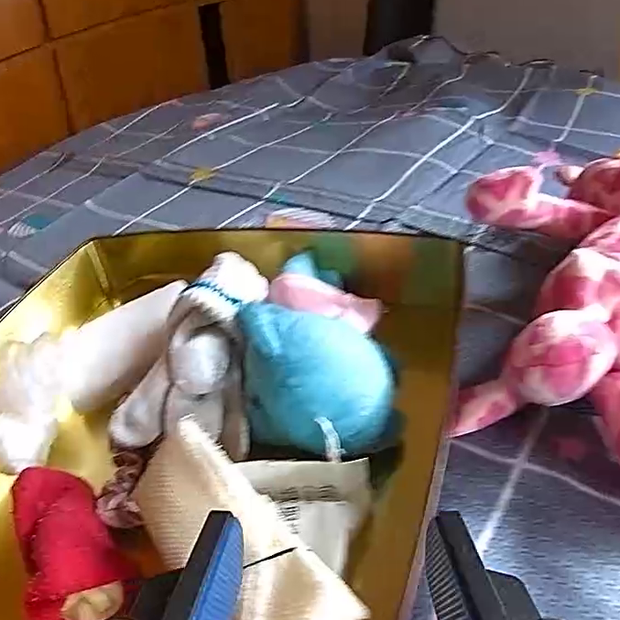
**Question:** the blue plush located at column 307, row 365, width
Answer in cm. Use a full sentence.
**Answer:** The blue plush located at column 307, row 365 is approximately 6.5 cm in width.

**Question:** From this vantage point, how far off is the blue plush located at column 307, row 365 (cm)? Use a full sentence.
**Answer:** From the viewpoint of this photo, the blue plush located at column 307, row 365 is 22.7 cm away.

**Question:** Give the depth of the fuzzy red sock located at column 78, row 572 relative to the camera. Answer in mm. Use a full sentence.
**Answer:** In camera coordinates, the fuzzy red sock located at column 78, row 572 has a depth of 199 mm.

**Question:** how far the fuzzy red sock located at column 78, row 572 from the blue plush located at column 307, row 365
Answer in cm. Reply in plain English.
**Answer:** Straight-line distance, the fuzzy red sock located at column 78, row 572 to the blue plush located at column 307, row 365: 12.6 cm.

